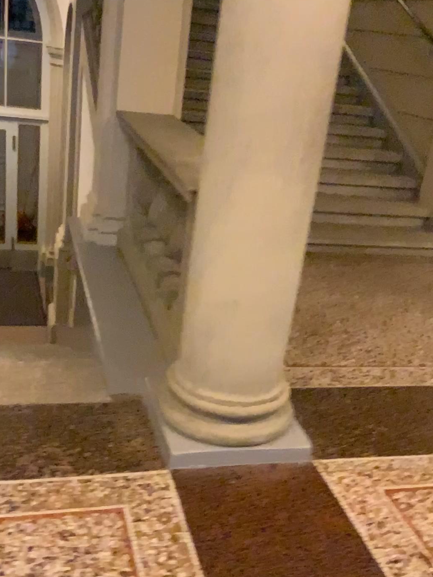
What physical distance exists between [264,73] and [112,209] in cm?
269

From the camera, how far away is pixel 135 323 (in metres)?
3.33

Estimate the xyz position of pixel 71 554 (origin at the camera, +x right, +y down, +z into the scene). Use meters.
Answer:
(-0.40, 0.74, 1.86)

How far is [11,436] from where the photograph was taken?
235 centimetres

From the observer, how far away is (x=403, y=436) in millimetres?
2676

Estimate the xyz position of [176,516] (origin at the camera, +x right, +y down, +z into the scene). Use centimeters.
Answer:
(-12, 70, 207)

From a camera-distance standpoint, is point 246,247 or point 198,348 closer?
point 246,247

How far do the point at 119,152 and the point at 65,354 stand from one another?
1833 millimetres

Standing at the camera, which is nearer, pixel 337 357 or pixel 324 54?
pixel 324 54

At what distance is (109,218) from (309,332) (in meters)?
1.76

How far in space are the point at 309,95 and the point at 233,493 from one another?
4.21ft

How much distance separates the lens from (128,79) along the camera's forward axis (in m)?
4.21

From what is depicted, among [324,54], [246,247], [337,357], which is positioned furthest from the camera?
[337,357]

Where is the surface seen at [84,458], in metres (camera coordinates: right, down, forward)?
(-0.45, 0.58, 2.28)

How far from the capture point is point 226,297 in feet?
7.33

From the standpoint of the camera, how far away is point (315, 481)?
232cm

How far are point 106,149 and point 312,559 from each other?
11.0 feet

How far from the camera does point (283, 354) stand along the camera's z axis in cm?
312

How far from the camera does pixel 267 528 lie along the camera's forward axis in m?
2.07

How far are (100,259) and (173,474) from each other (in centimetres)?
217

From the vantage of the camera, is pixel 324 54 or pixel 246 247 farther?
pixel 246 247

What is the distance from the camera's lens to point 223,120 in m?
2.09

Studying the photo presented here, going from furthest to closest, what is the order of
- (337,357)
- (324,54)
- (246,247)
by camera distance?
(337,357) → (246,247) → (324,54)
